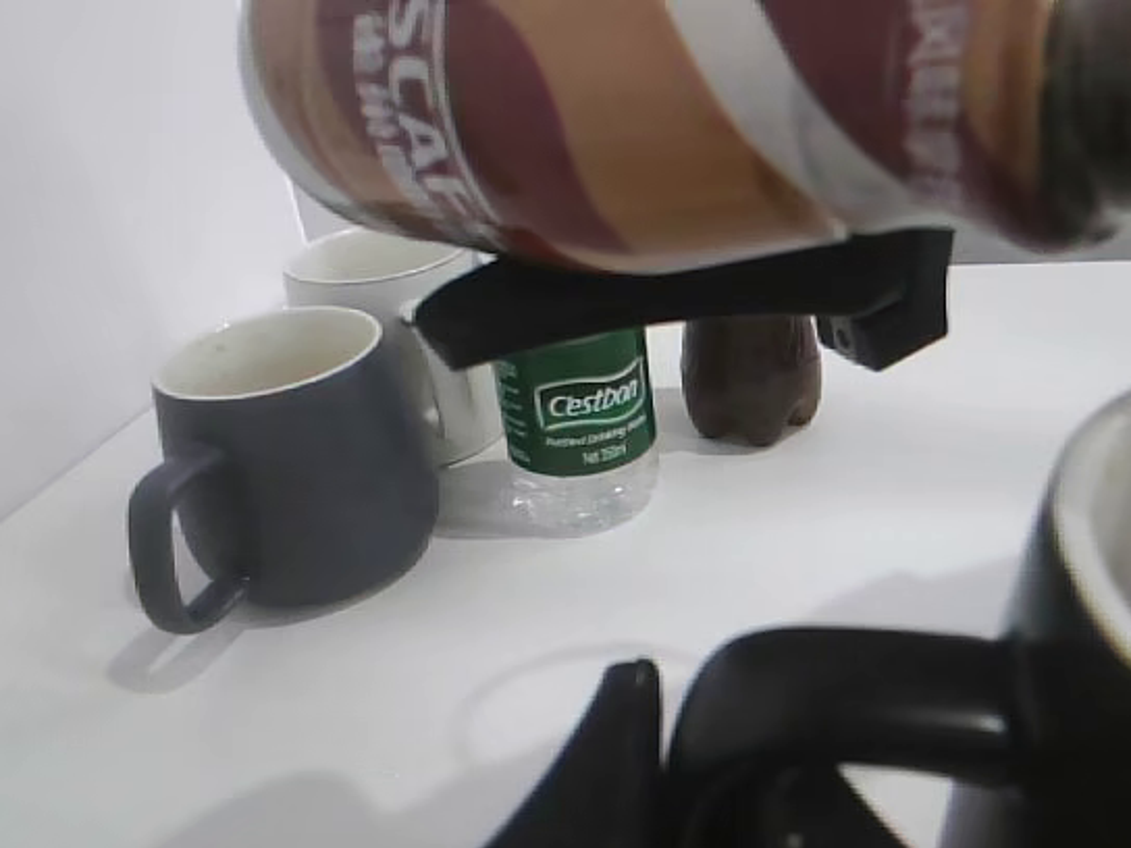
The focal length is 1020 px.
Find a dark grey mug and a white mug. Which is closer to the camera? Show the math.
Dark grey mug: at (298, 479), depth ≈ 33.8 cm
White mug: at (358, 269), depth ≈ 43.8 cm
Depths: 33.8 < 43.8
Closer to the camera: dark grey mug
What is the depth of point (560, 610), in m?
0.351
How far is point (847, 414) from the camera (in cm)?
45.6
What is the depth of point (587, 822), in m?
0.080
